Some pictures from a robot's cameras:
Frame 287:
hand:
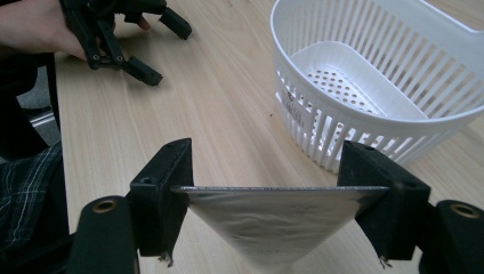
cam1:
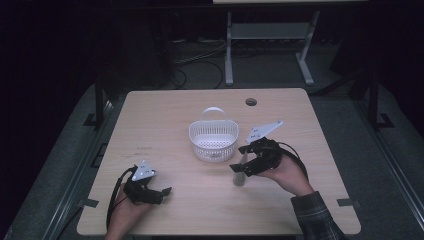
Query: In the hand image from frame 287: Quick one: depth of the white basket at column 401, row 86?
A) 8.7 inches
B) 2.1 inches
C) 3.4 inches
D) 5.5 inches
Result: A)
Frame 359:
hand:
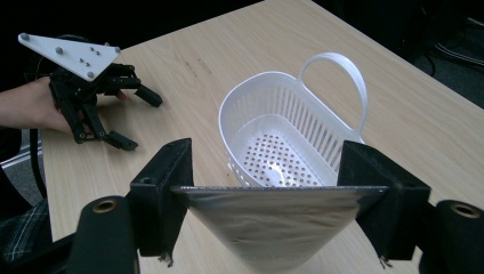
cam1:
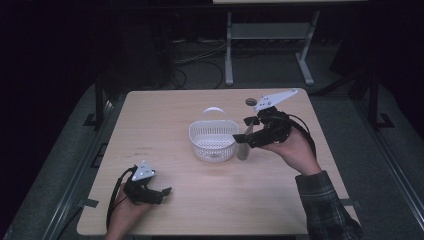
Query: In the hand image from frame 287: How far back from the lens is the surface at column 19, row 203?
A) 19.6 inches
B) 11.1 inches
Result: B)
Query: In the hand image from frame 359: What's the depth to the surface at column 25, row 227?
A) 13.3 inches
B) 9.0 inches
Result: A)
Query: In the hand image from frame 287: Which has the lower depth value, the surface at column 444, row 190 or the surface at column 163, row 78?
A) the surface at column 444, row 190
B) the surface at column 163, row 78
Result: A)
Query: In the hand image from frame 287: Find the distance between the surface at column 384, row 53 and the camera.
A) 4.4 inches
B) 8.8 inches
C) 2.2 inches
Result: B)
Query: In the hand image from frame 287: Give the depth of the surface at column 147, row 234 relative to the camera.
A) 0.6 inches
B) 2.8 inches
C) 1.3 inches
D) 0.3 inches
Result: B)
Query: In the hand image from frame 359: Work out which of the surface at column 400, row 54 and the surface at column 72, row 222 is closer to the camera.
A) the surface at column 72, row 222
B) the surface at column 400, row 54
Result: A)
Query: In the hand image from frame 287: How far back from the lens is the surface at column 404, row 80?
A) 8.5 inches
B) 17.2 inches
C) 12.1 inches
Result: A)
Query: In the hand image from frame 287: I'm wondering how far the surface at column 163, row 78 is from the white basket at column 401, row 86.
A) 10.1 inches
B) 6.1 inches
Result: A)
